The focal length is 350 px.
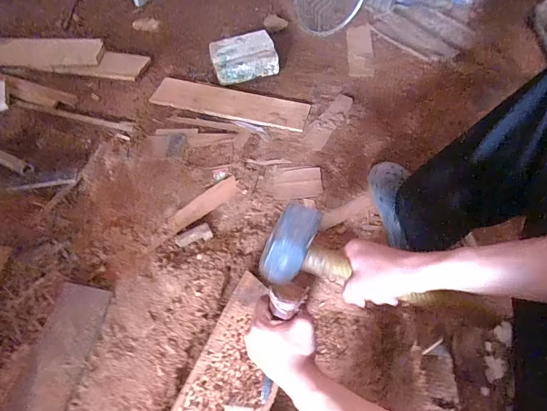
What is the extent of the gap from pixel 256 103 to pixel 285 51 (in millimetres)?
243

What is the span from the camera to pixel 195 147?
850 mm

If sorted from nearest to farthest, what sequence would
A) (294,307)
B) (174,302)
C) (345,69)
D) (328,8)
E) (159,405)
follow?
(294,307), (159,405), (174,302), (345,69), (328,8)

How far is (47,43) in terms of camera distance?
1041 mm

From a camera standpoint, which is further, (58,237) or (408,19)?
(408,19)

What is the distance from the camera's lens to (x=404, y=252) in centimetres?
40.0

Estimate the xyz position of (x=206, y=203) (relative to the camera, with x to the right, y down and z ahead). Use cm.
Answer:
(-14.5, -0.5, 77.1)

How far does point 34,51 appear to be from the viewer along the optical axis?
1.021m

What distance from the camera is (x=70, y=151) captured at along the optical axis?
0.887 meters

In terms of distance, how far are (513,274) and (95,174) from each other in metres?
0.808

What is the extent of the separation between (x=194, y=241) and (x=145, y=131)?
0.354 m

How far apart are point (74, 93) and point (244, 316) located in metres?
0.795

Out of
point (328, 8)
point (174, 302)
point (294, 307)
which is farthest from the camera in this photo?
point (328, 8)

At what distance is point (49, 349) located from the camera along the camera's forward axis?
56.8 cm

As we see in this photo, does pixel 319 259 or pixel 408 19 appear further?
pixel 408 19

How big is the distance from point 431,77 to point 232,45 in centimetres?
57.1

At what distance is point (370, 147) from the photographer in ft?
2.851

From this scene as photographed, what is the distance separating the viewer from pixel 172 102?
3.075ft

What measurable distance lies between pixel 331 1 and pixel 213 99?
518 mm

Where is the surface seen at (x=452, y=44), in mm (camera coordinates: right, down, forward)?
(548, -491, 1080)

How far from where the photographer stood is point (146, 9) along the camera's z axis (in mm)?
1218

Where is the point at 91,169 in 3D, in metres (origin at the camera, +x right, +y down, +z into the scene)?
(-0.420, -0.082, 0.814)

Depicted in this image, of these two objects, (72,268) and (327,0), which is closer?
(72,268)
